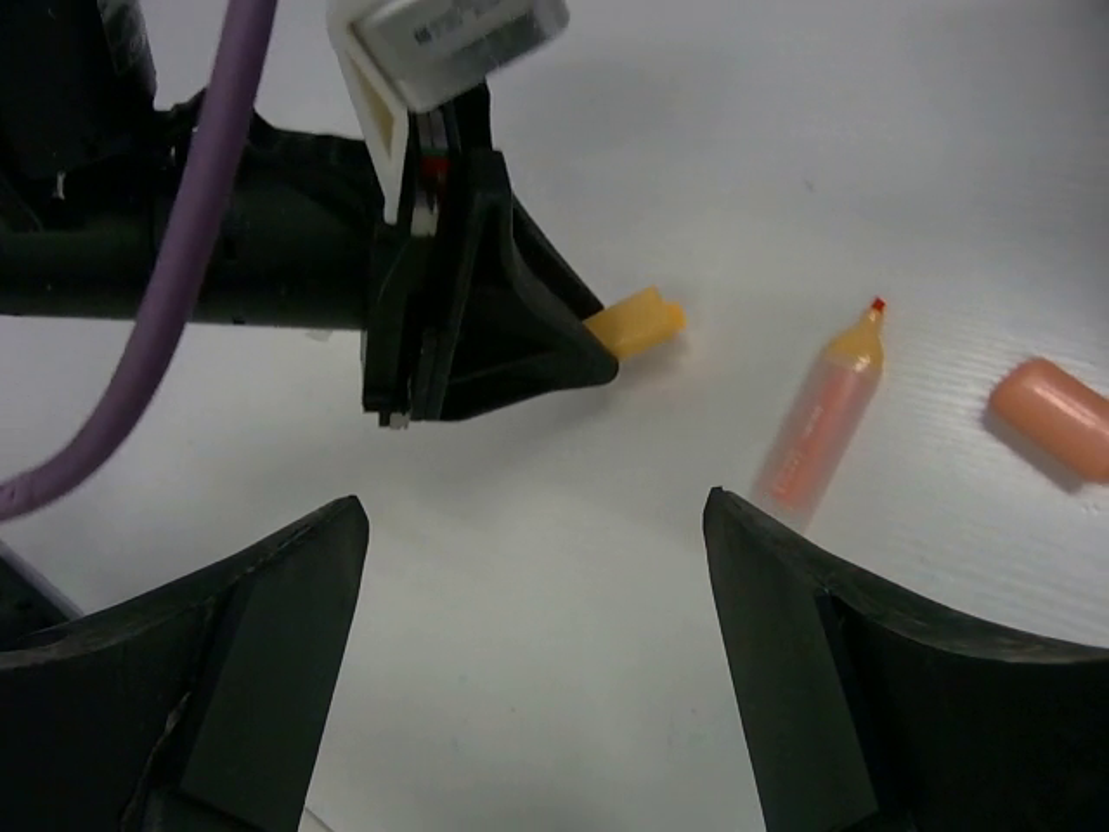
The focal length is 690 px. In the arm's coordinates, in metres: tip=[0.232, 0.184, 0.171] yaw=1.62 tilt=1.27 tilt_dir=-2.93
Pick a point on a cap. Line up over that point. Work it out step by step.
Cap: pixel (1042, 399)
Going straight down, the gripper lands at: (715, 580)
Offset right in the image ≈ 0.117 m
Offset up in the image ≈ 0.047 m
Image right, in the arm's axes = (cos(yaw), sin(yaw)) = (cos(1.62), sin(1.62)) = (-0.049, 0.999)
Image up, in the arm's axes = (-sin(yaw), cos(yaw)) = (-0.999, -0.049)
Move = offset right * image right + offset up * image up = 0.117 * (-0.049, 0.999) + 0.047 * (-0.999, -0.049) = (-0.053, 0.115) m
Target = tip + move = (0.232, 0.184) + (-0.053, 0.115) = (0.179, 0.299) m
Distance to move = sqrt((-0.053)^2 + 0.115^2) = 0.127 m
Lined up to begin with (within 0.02 m)? 0.127 >= 0.02, so no
